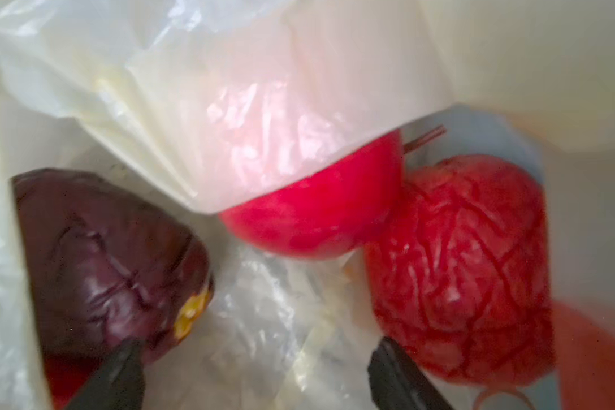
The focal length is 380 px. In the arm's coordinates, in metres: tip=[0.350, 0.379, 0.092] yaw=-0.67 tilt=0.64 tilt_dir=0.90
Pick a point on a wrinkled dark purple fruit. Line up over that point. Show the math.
Wrinkled dark purple fruit: pixel (104, 255)
Going straight down, the gripper lands at: (262, 309)
Gap right in the image ≈ -0.048 m
Gap up in the image ≈ 0.025 m
Image right, in the arm's axes = (cos(yaw), sin(yaw)) = (cos(-0.67), sin(-0.67)) = (0.784, -0.621)
Image up, in the arm's axes = (-sin(yaw), cos(yaw)) = (0.621, 0.784)
Move = gap right * image right + gap up * image up = -0.048 * (0.784, -0.621) + 0.025 * (0.621, 0.784) = (-0.022, 0.049) m
Goal = tip + move = (0.350, 0.379) + (-0.022, 0.049) = (0.328, 0.428) m
Length of the move = sqrt((-0.022)^2 + 0.049^2) = 0.054 m
Already lined up (within 0.02 m)? 0.054 >= 0.02, so no
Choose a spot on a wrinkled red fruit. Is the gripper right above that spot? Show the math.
Wrinkled red fruit: pixel (462, 267)
Going straight down, the gripper lands at: (262, 309)
Gap right in the image ≈ 0.056 m
Gap up in the image ≈ 0.023 m
Image right, in the arm's axes = (cos(yaw), sin(yaw)) = (cos(-0.67), sin(-0.67)) = (0.784, -0.621)
Image up, in the arm's axes = (-sin(yaw), cos(yaw)) = (0.621, 0.784)
Move = gap right * image right + gap up * image up = 0.056 * (0.784, -0.621) + 0.023 * (0.621, 0.784) = (0.058, -0.017) m
Goal = tip + move = (0.350, 0.379) + (0.058, -0.017) = (0.408, 0.362) m
Length of the move = sqrt(0.058^2 + (-0.017)^2) = 0.060 m
Lined up (within 0.02 m)? 0.060 >= 0.02, so no
